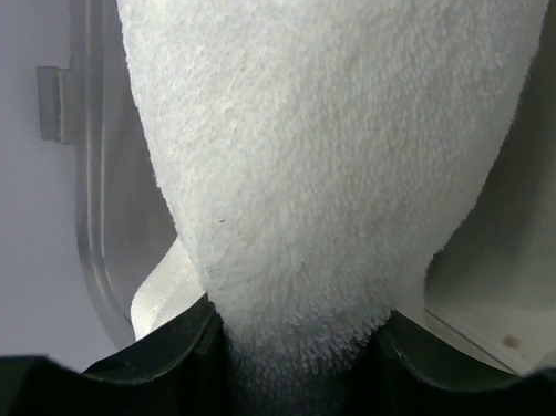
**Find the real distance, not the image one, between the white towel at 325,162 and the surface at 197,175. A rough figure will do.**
3 centimeters

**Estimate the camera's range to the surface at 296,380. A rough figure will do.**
9 centimeters

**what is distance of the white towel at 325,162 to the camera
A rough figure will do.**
9 centimeters

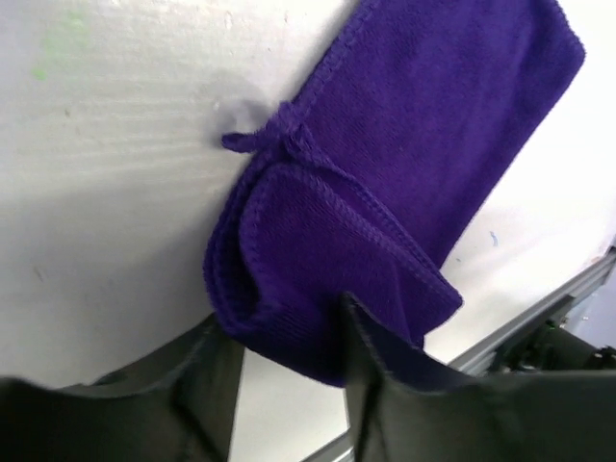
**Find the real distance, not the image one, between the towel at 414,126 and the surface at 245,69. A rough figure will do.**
8 centimeters

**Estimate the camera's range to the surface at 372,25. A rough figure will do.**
13 centimeters

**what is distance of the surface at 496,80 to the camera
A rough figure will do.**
18 centimeters

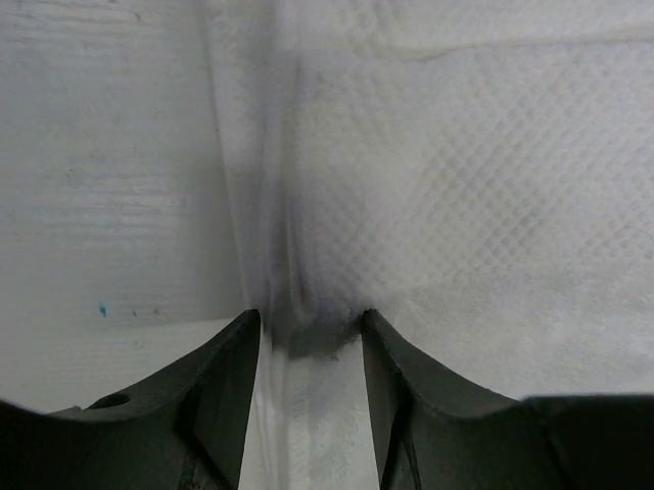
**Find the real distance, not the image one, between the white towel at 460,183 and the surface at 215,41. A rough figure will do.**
9 centimeters

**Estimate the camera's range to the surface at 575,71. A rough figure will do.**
13 centimeters

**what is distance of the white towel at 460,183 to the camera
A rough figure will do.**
14 centimeters

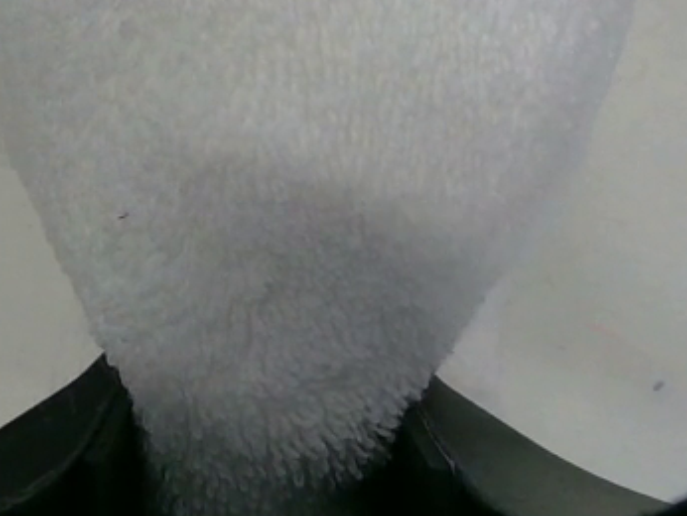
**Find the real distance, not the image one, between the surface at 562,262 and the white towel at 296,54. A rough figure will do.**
21 centimeters

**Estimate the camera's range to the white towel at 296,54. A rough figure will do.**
9 centimeters

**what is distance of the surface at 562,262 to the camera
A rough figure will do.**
28 centimeters

